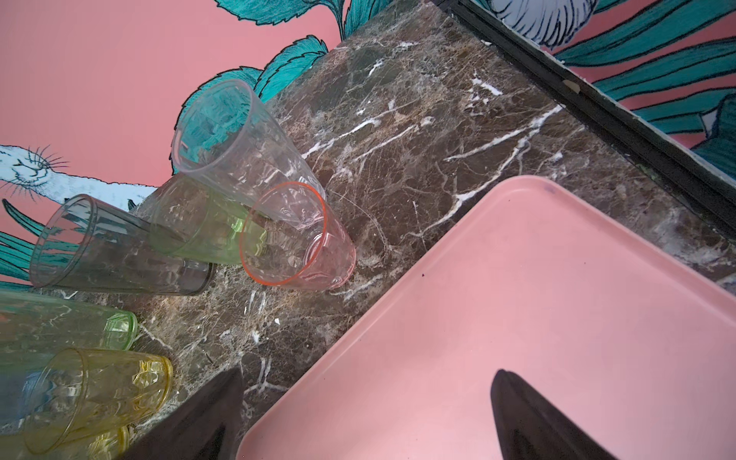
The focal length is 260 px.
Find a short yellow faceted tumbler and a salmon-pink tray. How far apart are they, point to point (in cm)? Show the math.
Short yellow faceted tumbler: at (98, 390), depth ≈ 24.3 cm
Salmon-pink tray: at (540, 293), depth ≈ 21.1 cm
Offset across the image ≈ 40.6 cm
Depth offset = 24.3 − 21.1 = 3.2 cm
Distance = √(offset across the image² + depth offset²) = √(40.6² + 3.2²) = 40.7 cm
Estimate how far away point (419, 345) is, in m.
0.231
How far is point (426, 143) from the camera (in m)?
0.293
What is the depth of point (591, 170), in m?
0.227
